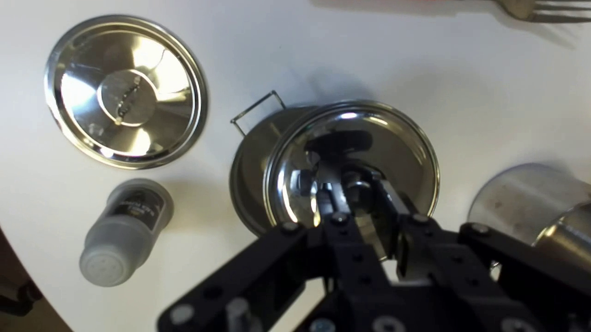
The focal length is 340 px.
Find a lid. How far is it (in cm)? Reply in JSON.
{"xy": [126, 97], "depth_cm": 21.9}
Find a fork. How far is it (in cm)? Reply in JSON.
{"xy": [530, 15], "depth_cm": 22.5}
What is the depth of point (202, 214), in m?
0.26
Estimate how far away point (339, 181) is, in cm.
17.4
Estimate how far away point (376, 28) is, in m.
0.22
